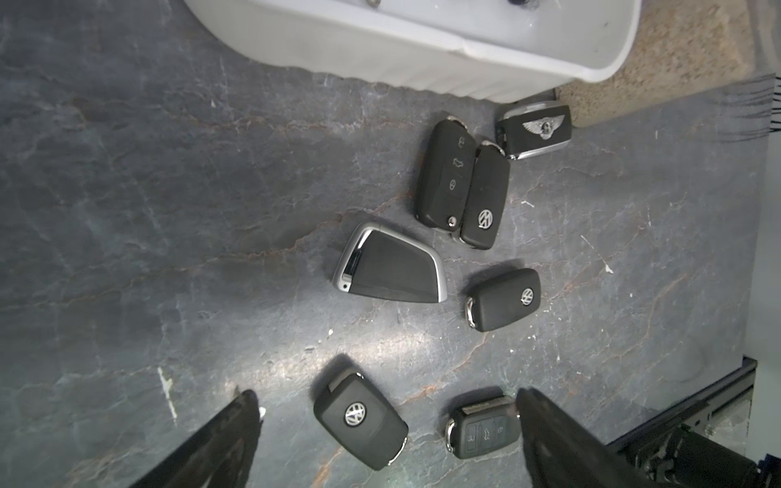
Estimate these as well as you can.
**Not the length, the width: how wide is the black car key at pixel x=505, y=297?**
Maybe 3.7 centimeters.

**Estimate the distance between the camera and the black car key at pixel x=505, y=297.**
About 20.0 centimeters.

